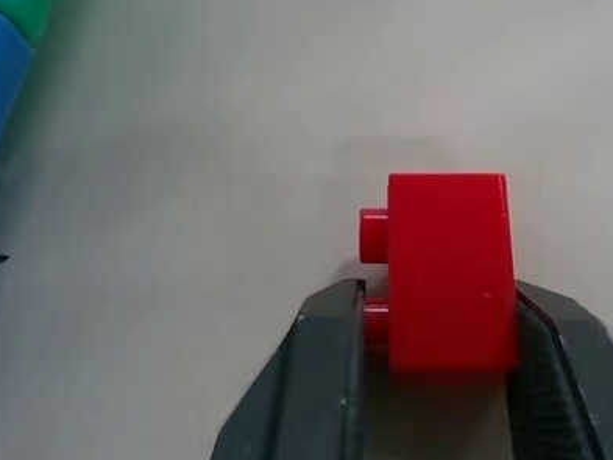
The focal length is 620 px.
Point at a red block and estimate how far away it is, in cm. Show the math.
Pixel: (448, 275)
Opposite edges: (438, 173), (438, 382)
Size in pixels = 382 - 173 = 209 px
True size ≈ 3.1 cm
Distance from the camera = focal length × true size / size in pixels = 620 × 3.1 / 209 = 9.2 cm
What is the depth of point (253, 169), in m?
0.121
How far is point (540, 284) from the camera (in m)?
0.106
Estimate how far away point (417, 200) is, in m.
0.091
